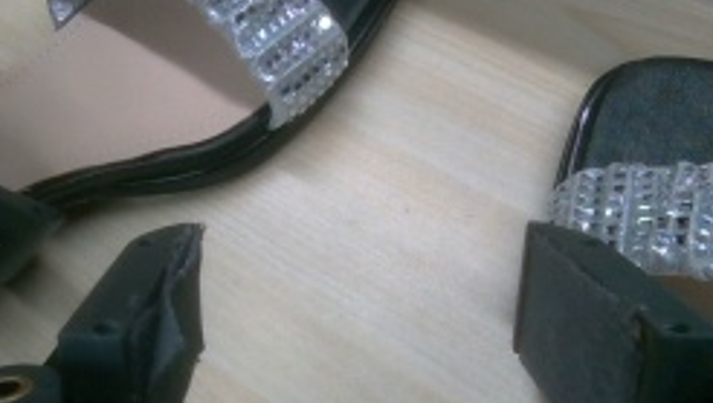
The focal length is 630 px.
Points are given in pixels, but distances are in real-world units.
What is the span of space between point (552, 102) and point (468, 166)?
0.032 m

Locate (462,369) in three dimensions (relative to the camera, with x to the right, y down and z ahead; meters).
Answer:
(0.027, 0.043, 0.162)

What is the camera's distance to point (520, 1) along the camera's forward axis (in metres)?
0.206

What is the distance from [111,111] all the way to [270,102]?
5.3 cm

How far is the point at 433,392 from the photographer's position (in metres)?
0.160

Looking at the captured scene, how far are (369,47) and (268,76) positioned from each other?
0.165 feet

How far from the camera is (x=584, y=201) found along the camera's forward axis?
14.5 cm

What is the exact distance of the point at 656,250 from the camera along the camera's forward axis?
0.127 meters

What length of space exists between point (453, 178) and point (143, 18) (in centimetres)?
11.1

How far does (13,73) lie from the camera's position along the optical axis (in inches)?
7.44

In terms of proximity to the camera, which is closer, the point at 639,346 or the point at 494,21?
the point at 639,346

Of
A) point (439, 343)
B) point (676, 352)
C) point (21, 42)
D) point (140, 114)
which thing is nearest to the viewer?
point (676, 352)

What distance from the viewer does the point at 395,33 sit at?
0.206 metres

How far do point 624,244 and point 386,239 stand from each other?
6.5 cm

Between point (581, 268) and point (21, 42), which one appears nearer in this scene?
point (581, 268)

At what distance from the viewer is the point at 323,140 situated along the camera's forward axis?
192 millimetres

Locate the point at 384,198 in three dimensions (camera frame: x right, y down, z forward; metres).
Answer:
(0.008, -0.001, 0.183)

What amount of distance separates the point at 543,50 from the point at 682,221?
0.283 feet

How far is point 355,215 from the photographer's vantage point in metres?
0.182

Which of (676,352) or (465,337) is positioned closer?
(676,352)

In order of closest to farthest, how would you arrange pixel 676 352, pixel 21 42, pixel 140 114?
pixel 676 352
pixel 140 114
pixel 21 42

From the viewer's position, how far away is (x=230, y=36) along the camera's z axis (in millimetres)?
160

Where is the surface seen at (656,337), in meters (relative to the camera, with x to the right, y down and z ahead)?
(0.034, 0.016, 0.074)
